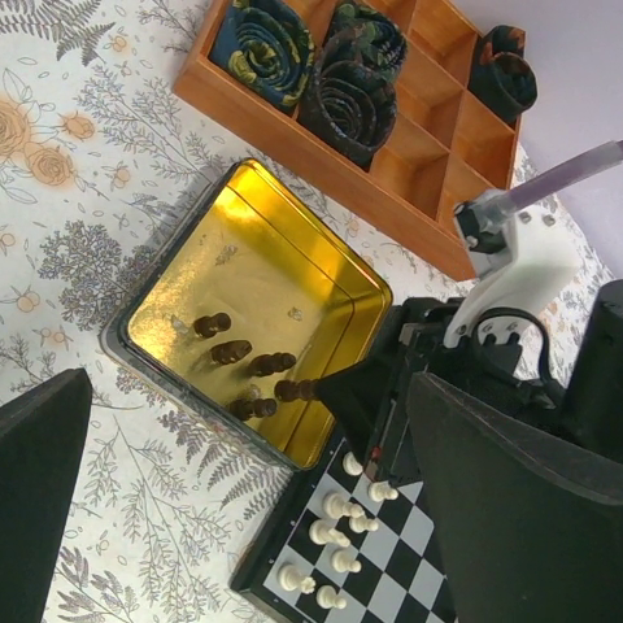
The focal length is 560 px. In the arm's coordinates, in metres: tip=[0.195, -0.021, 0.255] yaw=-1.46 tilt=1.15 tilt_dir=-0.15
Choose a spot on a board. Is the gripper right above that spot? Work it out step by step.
Board: pixel (396, 591)
Spot straight below the gripper: (64, 414)
Error right in the picture ≈ 0.271 m
Error up in the picture ≈ -0.140 m
Picture right, in the arm's axes = (cos(yaw), sin(yaw)) = (cos(-1.46), sin(-1.46)) = (0.111, -0.994)
Picture up, in the arm's axes = (-sin(yaw), cos(yaw)) = (0.994, 0.111)
Move = error right × picture right + error up × picture up = 0.271 × (0.111, -0.994) + (-0.140) × (0.994, 0.111) = (-0.109, -0.285) m
Target = tip + move = (0.195, -0.021) + (-0.109, -0.285) = (0.086, -0.306) m
Length of the move = √((-0.109)² + (-0.285)²) = 0.305 m
Lined up (within 0.02 m)? 0.305 ≥ 0.02, so no
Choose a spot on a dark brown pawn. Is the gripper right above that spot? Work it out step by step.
Dark brown pawn: pixel (209, 325)
Spot straight below the gripper: (64, 414)
Error right in the picture ≈ 0.092 m
Error up in the picture ≈ 0.064 m
Picture right, in the arm's axes = (cos(yaw), sin(yaw)) = (cos(-1.46), sin(-1.46)) = (0.111, -0.994)
Picture up, in the arm's axes = (-sin(yaw), cos(yaw)) = (0.994, 0.111)
Move = error right × picture right + error up × picture up = 0.092 × (0.111, -0.994) + 0.064 × (0.994, 0.111) = (0.074, -0.084) m
Target = tip + move = (0.195, -0.021) + (0.074, -0.084) = (0.269, -0.105) m
Length of the move = √(0.074² + (-0.084)²) = 0.112 m
Lined up (within 0.02 m)? 0.112 ≥ 0.02, so no
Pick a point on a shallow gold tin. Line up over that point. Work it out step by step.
Shallow gold tin: pixel (262, 266)
Spot straight below the gripper: (64, 414)
Error right in the picture ≈ 0.147 m
Error up in the picture ≈ 0.121 m
Picture right, in the arm's axes = (cos(yaw), sin(yaw)) = (cos(-1.46), sin(-1.46)) = (0.111, -0.994)
Picture up, in the arm's axes = (-sin(yaw), cos(yaw)) = (0.994, 0.111)
Move = error right × picture right + error up × picture up = 0.147 × (0.111, -0.994) + 0.121 × (0.994, 0.111) = (0.137, -0.133) m
Target = tip + move = (0.195, -0.021) + (0.137, -0.133) = (0.332, -0.154) m
Length of the move = √(0.137² + (-0.133)²) = 0.191 m
Lined up before the move (within 0.02 m)? 0.191 ≥ 0.02, so no
